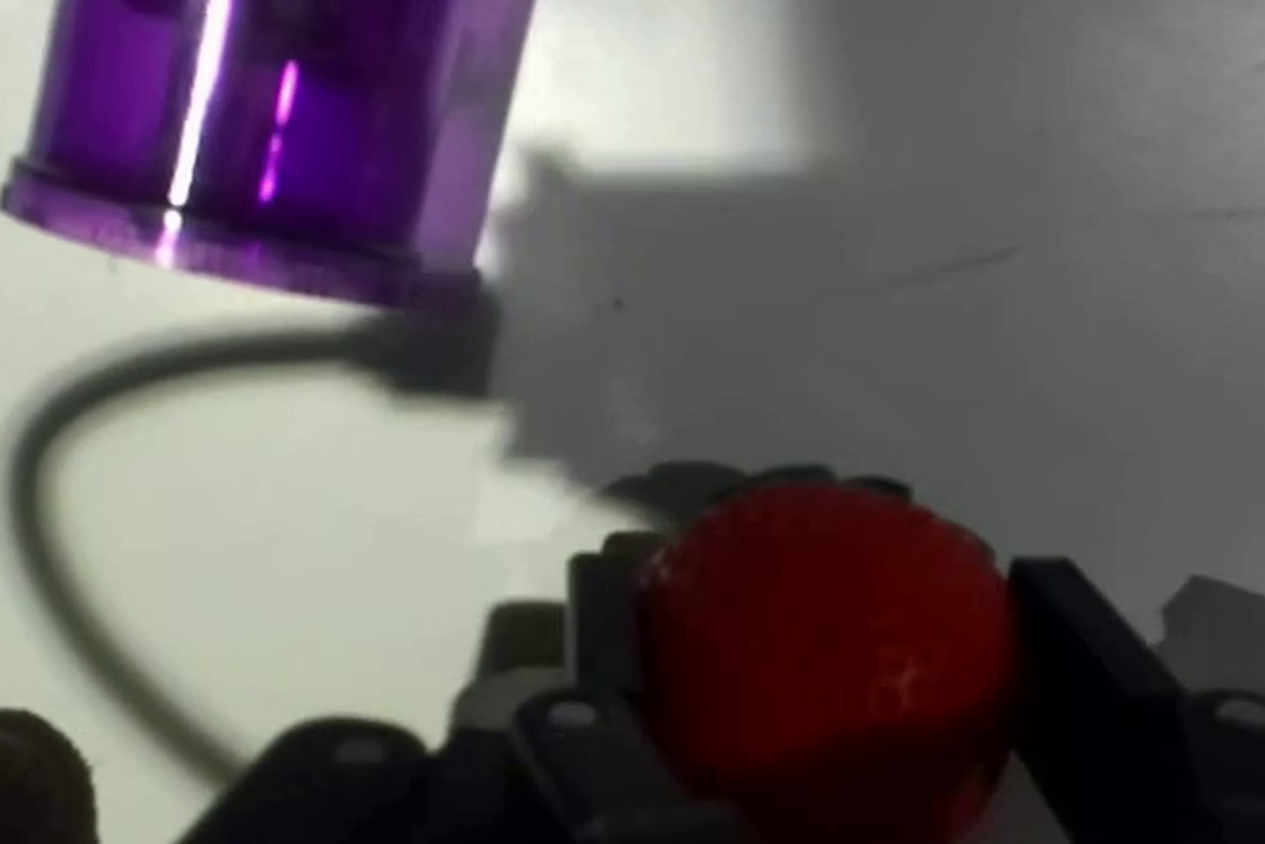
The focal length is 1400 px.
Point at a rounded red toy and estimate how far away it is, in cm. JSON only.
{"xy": [816, 651], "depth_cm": 14.6}
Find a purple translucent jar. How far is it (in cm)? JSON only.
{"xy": [278, 41], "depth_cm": 14.0}
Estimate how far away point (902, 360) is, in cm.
18.4
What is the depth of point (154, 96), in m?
0.14
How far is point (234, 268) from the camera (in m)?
0.14
